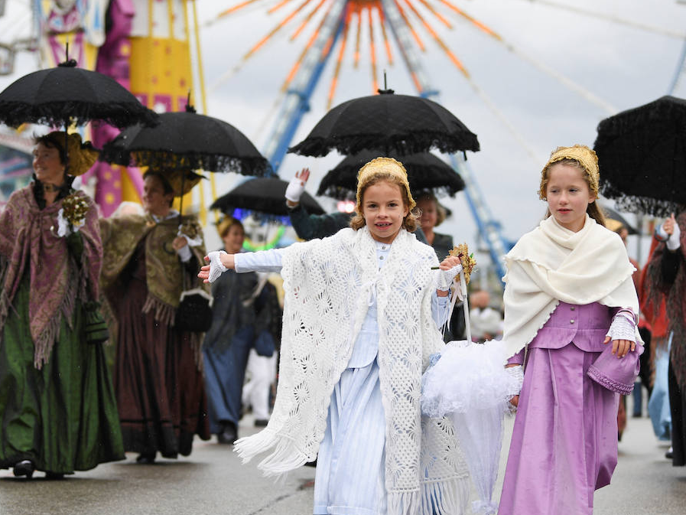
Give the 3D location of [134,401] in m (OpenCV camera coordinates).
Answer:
(-1.43, 0.99, 9.96)

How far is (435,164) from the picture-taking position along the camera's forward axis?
992cm

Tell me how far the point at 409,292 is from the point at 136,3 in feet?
90.2

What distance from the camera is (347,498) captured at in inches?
210

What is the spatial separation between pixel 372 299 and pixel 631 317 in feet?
3.29

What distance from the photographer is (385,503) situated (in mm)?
5327

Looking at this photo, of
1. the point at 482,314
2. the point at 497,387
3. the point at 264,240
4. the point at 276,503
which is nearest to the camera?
the point at 497,387

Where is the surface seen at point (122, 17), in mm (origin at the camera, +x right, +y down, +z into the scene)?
(-4821, -5240, 31717)

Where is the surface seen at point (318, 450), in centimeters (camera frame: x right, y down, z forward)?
(-10, 76, 567)

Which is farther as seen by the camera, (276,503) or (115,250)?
(115,250)

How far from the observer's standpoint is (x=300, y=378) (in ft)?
18.9

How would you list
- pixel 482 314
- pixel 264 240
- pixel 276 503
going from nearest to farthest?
pixel 276 503 < pixel 482 314 < pixel 264 240

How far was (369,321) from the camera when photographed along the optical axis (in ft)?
18.7

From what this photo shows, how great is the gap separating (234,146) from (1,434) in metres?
2.64

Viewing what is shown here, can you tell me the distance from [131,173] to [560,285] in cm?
2736

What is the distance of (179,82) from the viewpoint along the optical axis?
32297 millimetres

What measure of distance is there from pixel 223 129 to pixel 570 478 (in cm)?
533

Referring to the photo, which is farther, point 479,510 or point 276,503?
point 276,503

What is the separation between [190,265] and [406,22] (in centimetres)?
1994

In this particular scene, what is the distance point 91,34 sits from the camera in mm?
31100

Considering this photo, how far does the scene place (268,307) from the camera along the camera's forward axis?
13768mm

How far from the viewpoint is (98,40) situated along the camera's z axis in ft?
102

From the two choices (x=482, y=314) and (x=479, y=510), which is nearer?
(x=479, y=510)
